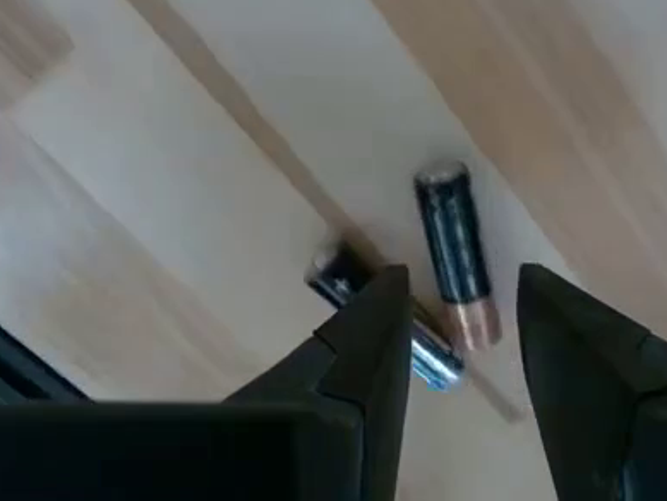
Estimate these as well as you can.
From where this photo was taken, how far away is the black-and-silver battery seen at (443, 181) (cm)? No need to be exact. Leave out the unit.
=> 13
